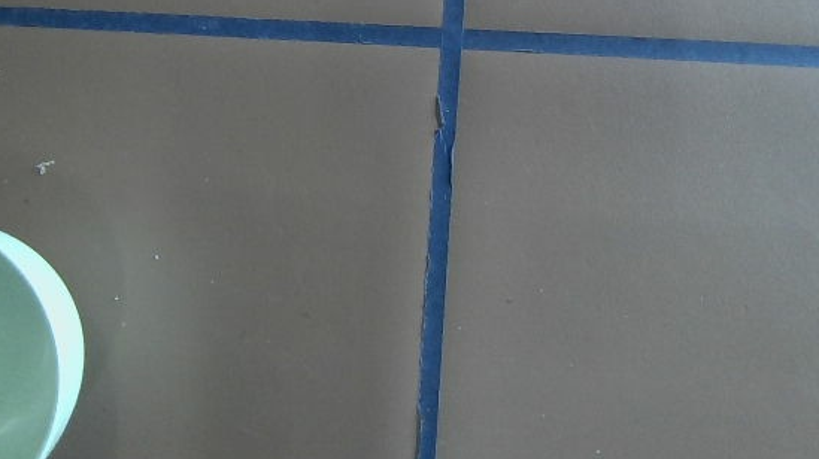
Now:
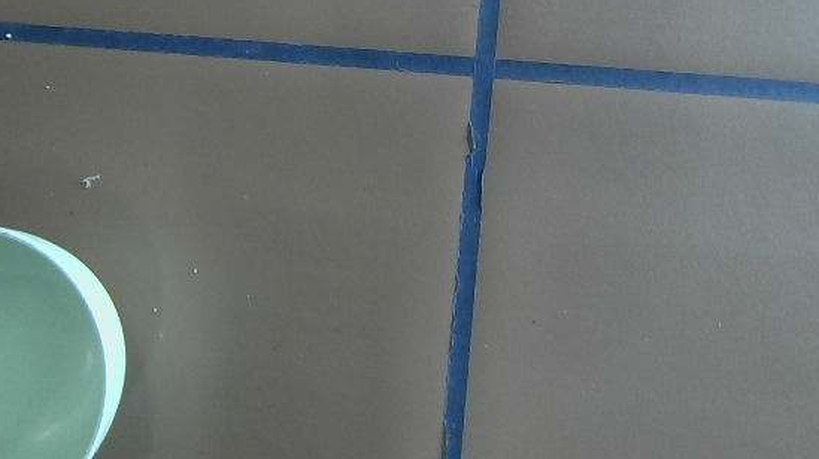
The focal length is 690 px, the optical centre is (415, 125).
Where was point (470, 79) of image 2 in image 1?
[437, 51]
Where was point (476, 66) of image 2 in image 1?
[443, 36]
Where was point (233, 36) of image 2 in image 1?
[188, 11]
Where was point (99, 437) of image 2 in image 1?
[55, 431]
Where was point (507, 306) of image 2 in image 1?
[481, 285]
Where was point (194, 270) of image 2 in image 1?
[155, 257]
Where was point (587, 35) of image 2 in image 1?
[558, 0]
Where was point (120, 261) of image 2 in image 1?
[78, 249]
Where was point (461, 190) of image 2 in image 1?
[430, 166]
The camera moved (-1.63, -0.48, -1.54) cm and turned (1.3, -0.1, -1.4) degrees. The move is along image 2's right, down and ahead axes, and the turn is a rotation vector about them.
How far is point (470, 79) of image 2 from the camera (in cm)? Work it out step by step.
In image 1: (437, 51)
Lens distortion: small
Without the rotation = (437, 51) rotated by (-1.3, 0.1, 1.4) degrees = (440, 67)
Parallax in x = 440 - 470 = -30 px
Pixels from centre = 440 - 415 = 25 px
Depth = (focal length * move right - pixels from centre * move ahead) / parallax = (690 * (-1.63) - 25 * (-1.54)) / (-30) = (-1124.7 - (-38.5)) / (-30) = -1086.2 / (-30) = 36.2 cm
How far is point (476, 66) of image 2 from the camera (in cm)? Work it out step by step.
In image 1: (443, 36)
Lens distortion: small
Without the rotation = (443, 36) rotated by (-1.3, 0.1, 1.4) degrees = (446, 53)
Parallax in x = 446 - 476 = -30 px
Pixels from centre = 446 - 415 = 31 px
Depth = (focal length * move right - pixels from centre * move ahead) / parallax = (690 * (-1.63) - 31 * (-1.54)) / (-30) = (-1124.7 - (-47.74)) / (-30) = -1076.96 / (-30) = 35.9 cm
